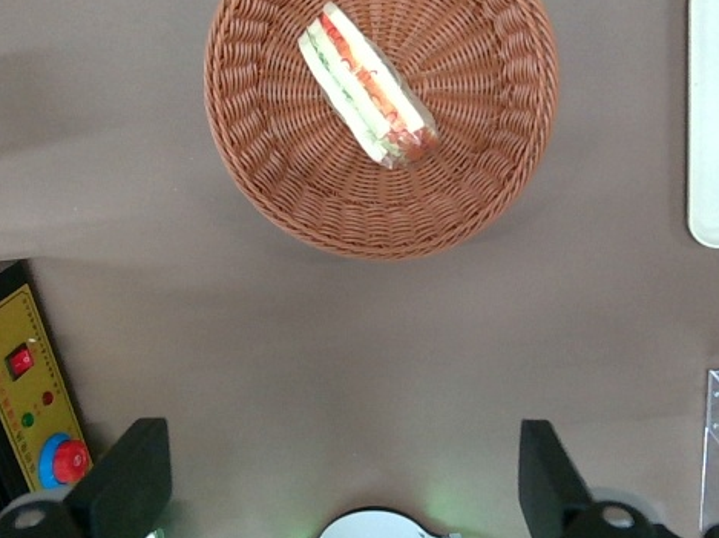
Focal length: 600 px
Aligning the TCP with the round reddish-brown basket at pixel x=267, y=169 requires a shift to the left.
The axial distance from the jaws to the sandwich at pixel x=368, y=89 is 310 mm.
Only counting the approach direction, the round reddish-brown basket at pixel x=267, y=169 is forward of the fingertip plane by 390 mm.
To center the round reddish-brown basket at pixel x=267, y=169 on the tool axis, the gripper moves 100 mm to the left and 51 mm up.
